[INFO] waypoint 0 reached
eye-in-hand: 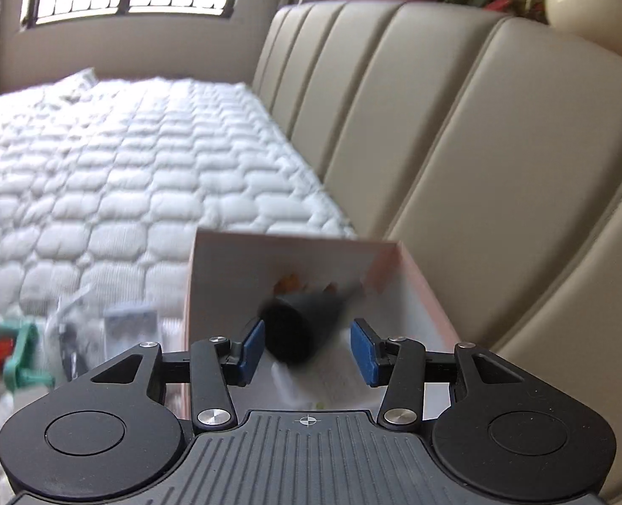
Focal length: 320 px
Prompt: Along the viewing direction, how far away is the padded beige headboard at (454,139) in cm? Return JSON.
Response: {"value_cm": 27.0}

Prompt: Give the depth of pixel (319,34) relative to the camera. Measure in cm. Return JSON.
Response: {"value_cm": 53.8}

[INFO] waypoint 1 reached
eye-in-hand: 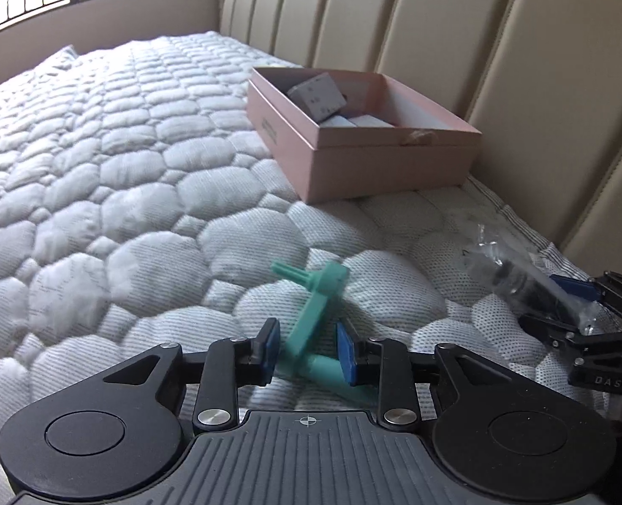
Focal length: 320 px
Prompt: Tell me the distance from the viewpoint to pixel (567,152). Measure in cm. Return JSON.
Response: {"value_cm": 23.4}

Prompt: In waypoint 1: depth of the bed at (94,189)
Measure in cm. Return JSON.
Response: {"value_cm": 23.8}

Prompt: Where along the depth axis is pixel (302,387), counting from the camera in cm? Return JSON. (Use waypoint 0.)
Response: {"value_cm": 21.3}

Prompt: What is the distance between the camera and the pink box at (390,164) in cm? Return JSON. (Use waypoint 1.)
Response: {"value_cm": 25.9}

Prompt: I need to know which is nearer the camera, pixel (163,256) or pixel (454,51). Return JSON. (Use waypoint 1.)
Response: {"value": "pixel (163,256)"}

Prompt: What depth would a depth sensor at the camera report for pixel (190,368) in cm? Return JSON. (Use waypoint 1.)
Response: {"value_cm": 8.7}

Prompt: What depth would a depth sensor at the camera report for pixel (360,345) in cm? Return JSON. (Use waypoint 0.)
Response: {"value_cm": 12.2}

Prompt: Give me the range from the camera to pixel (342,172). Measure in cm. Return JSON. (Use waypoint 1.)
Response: {"value_cm": 24.4}

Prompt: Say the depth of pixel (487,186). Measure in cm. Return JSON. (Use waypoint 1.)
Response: {"value_cm": 33.8}

